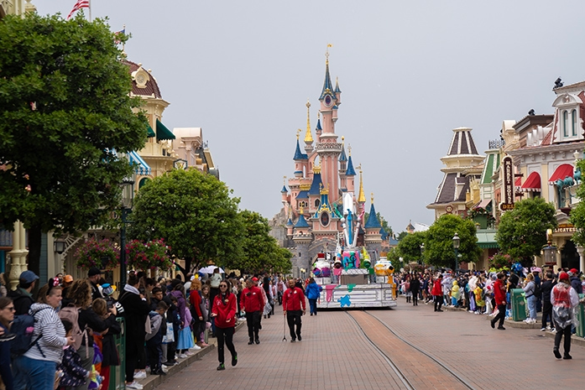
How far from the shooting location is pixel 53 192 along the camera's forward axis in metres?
16.0

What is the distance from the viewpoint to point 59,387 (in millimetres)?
9871

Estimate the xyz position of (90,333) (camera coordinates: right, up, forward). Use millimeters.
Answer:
(-2293, -1570, 10683)

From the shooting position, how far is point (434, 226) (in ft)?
229

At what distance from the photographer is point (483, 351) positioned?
19.5 meters

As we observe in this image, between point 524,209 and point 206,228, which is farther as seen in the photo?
point 524,209

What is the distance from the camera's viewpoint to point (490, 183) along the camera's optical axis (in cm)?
6985

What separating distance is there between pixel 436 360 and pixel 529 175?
3547 cm

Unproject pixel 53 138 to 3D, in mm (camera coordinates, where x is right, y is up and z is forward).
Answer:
(-3790, 891, 14937)

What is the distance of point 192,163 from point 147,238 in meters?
38.6

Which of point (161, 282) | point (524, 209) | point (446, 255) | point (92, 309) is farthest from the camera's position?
point (446, 255)

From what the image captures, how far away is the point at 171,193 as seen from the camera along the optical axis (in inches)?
1468

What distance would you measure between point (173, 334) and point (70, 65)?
4896 mm

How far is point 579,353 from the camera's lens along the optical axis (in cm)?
1821

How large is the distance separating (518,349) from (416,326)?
372 inches

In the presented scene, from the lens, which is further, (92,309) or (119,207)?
(119,207)

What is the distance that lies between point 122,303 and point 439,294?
27.9m

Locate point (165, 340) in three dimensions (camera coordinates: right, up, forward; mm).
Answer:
(-2148, -2475, 15963)

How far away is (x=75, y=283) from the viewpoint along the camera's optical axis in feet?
34.1

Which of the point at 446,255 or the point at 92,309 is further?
the point at 446,255

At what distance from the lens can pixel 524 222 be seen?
150 feet

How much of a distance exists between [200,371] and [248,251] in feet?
170

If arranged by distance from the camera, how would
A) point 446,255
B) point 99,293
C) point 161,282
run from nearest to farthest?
point 99,293, point 161,282, point 446,255
